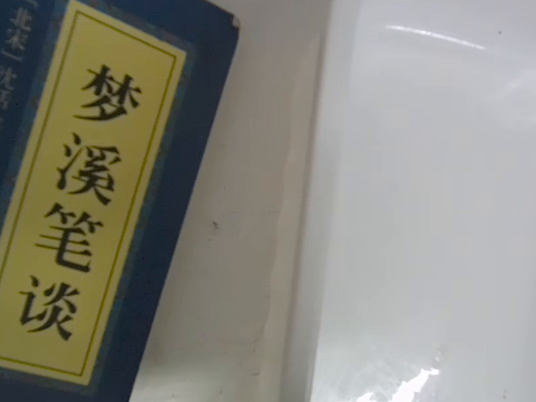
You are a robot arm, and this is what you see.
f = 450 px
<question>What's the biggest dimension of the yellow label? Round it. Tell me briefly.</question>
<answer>Physically, the yellow label is about 4 inches in length.</answer>
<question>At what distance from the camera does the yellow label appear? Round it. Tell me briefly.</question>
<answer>From the lens, the yellow label is about 5 inches away.</answer>
